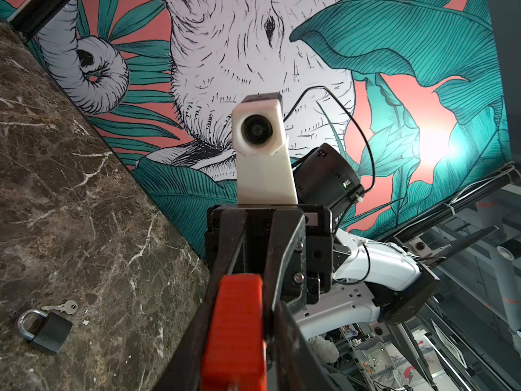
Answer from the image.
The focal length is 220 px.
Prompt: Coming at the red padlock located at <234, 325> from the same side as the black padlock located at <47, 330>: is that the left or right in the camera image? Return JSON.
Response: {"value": "left"}

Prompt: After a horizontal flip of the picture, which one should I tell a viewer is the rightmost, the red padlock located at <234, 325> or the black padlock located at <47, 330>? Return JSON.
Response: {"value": "the black padlock"}

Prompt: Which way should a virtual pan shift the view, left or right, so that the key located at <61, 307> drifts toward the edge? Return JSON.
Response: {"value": "right"}

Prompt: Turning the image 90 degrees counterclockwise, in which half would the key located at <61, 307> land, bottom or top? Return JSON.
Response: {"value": "bottom"}

